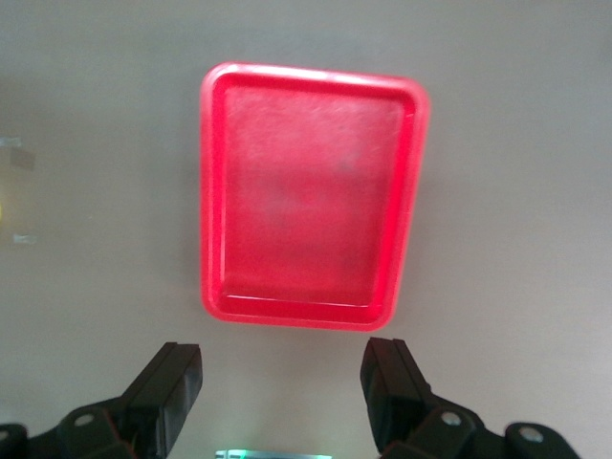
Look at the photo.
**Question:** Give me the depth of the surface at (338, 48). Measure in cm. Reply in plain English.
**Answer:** The depth is 43.1 cm.

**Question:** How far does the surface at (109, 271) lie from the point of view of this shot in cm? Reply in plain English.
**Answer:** It's roughly 51.9 cm from the lens.

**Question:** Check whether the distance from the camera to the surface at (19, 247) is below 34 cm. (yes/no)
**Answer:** No

